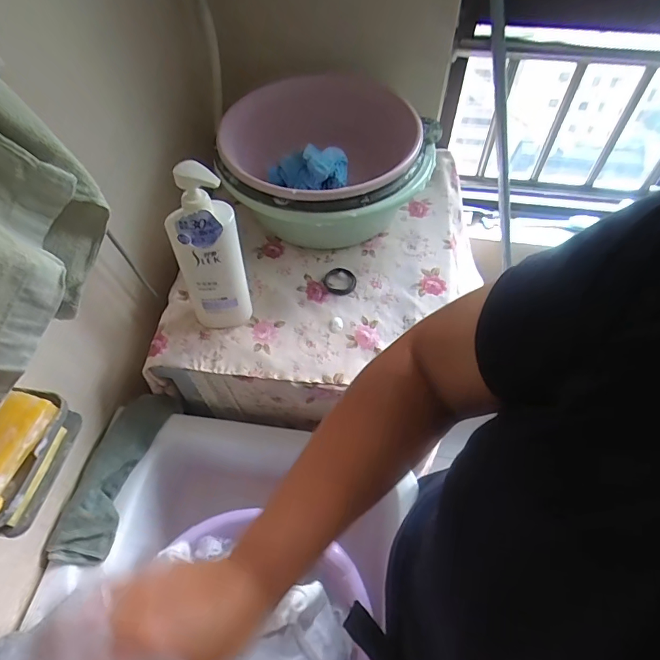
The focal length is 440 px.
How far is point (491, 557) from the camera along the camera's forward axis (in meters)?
0.29

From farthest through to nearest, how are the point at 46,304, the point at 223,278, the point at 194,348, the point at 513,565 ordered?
the point at 194,348, the point at 223,278, the point at 46,304, the point at 513,565

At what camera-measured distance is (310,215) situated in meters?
0.67

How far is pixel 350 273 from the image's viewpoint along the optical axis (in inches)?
30.11

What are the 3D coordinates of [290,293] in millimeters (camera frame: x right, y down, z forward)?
(-67, -62, 740)

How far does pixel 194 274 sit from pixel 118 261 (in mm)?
166

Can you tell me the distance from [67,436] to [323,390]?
32.5 cm

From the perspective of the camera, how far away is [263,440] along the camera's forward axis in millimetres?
714

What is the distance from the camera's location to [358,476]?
0.31m

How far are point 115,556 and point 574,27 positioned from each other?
1311 millimetres

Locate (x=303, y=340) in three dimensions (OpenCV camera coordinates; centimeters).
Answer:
(-4.2, 1.6, 68.6)

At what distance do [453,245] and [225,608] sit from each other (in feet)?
2.34

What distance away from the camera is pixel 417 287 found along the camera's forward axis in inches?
29.36

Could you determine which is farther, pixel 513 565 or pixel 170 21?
pixel 170 21

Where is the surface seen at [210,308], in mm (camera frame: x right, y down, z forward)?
(-181, -32, 662)

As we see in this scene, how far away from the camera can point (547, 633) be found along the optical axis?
0.866 feet

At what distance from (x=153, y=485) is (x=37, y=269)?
463 millimetres

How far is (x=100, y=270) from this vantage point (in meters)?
0.65

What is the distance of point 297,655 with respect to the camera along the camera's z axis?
0.49 m

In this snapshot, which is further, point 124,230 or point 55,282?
point 124,230

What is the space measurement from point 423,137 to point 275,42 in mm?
500

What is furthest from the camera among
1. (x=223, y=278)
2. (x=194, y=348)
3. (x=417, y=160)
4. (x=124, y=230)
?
(x=124, y=230)

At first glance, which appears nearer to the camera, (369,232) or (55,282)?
(55,282)
